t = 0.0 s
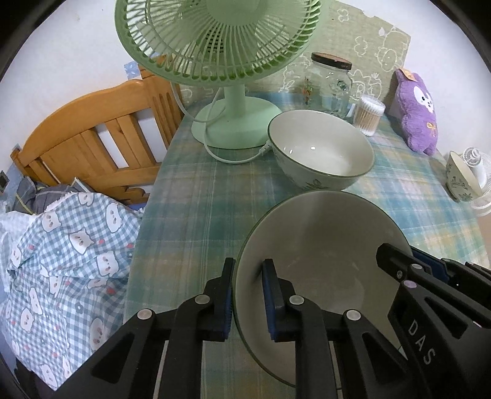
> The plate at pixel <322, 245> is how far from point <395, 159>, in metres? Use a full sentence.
The straight-line distance between point <395, 159> and the plate at pixel <322, 245> is 0.299 m.
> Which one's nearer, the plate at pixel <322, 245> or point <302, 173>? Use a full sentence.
Between the plate at pixel <322, 245> and point <302, 173>, the one that comes first in depth is the plate at pixel <322, 245>.
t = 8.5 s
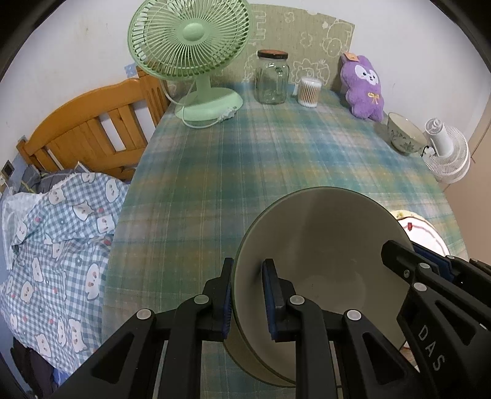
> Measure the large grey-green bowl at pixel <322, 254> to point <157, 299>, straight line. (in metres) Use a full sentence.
The straight-line distance between the large grey-green bowl at pixel <322, 254> and point <157, 299> is 0.188 m.
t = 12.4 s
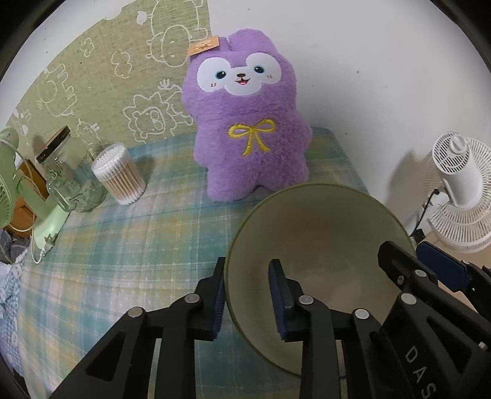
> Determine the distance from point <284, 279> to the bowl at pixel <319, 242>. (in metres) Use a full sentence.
The estimated distance from the bowl at pixel <319, 242> to point <284, 279> is 0.066 m.
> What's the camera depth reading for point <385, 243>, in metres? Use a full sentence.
The camera is separated from point <385, 243> by 0.100 m.
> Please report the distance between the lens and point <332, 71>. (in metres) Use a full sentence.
The range from the camera to point <332, 71> is 0.212 m.
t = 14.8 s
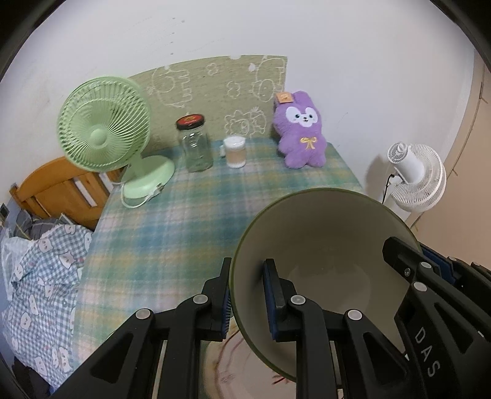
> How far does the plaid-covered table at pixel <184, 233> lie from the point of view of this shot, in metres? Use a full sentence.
The estimated depth of the plaid-covered table at pixel <184, 233> from the camera is 0.362 m.
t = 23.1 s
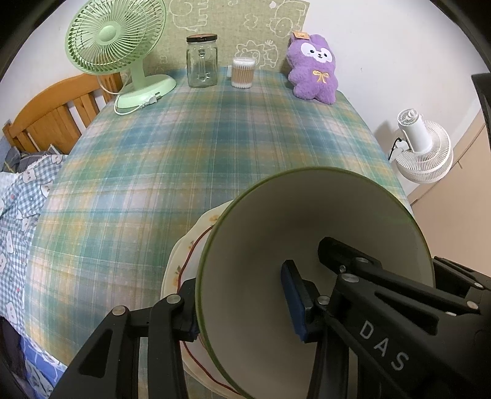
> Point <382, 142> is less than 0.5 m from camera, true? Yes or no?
no
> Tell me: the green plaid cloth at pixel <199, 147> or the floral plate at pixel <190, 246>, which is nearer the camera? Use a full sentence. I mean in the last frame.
Between the green plaid cloth at pixel <199, 147> and the floral plate at pixel <190, 246>, the one more in the foreground is the floral plate.
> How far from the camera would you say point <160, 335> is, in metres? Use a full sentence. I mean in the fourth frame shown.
The distance from the camera to point <160, 335> is 0.062 m.
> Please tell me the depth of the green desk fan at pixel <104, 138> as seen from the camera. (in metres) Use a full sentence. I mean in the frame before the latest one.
Measured from the camera, the green desk fan at pixel <104, 138> is 0.252 m away.
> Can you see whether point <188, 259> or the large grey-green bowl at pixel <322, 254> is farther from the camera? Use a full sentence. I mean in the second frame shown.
Seen from the camera, of point <188, 259> and the large grey-green bowl at pixel <322, 254> the further one is point <188, 259>.
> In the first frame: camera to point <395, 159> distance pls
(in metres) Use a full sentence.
Measured from the camera, point <395, 159> is 0.275 m away.
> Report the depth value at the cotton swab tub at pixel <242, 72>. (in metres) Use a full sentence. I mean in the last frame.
Along the camera's viewing axis, the cotton swab tub at pixel <242, 72> is 0.353 m out.
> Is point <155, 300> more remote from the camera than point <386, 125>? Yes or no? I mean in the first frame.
no
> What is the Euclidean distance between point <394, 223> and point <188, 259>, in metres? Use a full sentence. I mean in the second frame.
Point <188, 259> lies at a distance from point <394, 223> of about 0.216 m.
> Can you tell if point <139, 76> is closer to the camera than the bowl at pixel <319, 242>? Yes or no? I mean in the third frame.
no
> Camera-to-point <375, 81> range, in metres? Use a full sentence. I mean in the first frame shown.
Relative to the camera, point <375, 81> sits at a depth of 0.301 m.
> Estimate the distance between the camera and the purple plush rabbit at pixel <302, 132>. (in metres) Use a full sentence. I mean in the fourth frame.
From the lens, the purple plush rabbit at pixel <302, 132> is about 0.433 m away.
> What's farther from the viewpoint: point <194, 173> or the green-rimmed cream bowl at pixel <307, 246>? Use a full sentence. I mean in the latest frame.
Comparing the green-rimmed cream bowl at pixel <307, 246> and point <194, 173>, the more distant object is point <194, 173>.
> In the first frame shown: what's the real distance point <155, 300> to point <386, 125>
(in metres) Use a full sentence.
Between point <155, 300> and point <386, 125>, the distance is 0.576 m.
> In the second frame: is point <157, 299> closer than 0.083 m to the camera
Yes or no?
no
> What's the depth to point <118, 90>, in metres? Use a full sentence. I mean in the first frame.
From the lens, point <118, 90> is about 0.291 m away.
